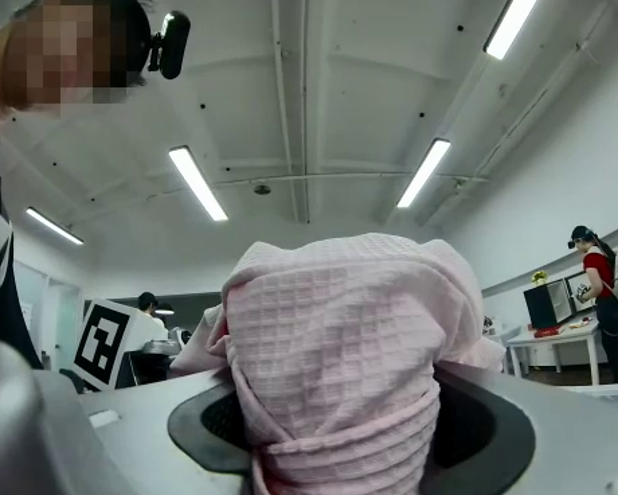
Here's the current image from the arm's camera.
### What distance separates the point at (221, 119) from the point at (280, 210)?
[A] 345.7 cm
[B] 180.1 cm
B

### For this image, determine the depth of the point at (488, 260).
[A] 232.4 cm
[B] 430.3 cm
A

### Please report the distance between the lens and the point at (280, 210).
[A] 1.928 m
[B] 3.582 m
B

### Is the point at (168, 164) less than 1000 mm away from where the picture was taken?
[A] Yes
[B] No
B

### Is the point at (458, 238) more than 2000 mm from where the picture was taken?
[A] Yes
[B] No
A

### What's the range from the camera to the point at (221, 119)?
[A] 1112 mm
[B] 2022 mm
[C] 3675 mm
B

